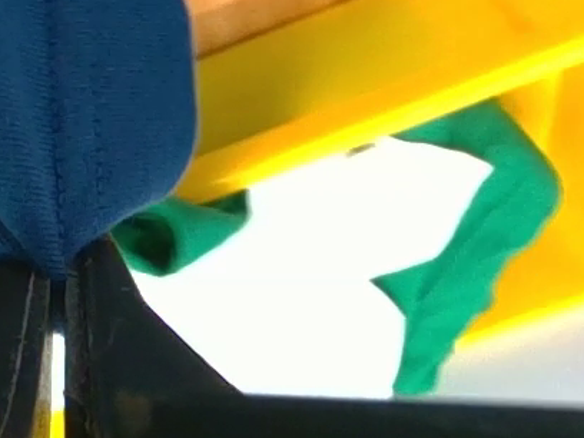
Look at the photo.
Not the pixel distance, the real one: how far is the spot at column 485, row 377 from the spot at column 178, row 275? Roughly is fine.
0.23 m.
How far is the spot at column 178, row 275 from me, looking through this camera? Roughly is fine.
0.35 m.
Which one's further back, the spot at column 568, row 199 or the spot at column 467, row 130?
The spot at column 568, row 199.
I'd like to know the distance between the spot at column 219, row 422 and the spot at column 168, row 337. Roughly is fine.
0.06 m.
